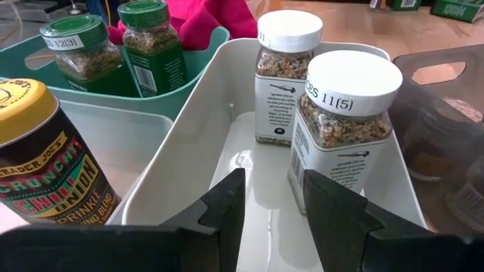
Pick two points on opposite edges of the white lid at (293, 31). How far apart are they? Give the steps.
Actual size ≈ 4.3 cm
Edge pixels: (259, 31), (321, 31)
Apparent size = 321 − 259 = 62 px
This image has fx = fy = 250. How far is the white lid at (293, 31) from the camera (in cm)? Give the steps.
Distance from the camera = focal length × actual size ÷ apparent size = 250 × 4.3 ÷ 62 = 17.3 cm
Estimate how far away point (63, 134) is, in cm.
13.1
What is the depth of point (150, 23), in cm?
22.2
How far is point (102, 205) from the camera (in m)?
0.170
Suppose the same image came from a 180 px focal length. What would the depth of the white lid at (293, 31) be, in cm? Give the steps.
Distance from the camera = focal length × actual size ÷ apparent size = 180 × 4.3 ÷ 62 = 12.5 cm
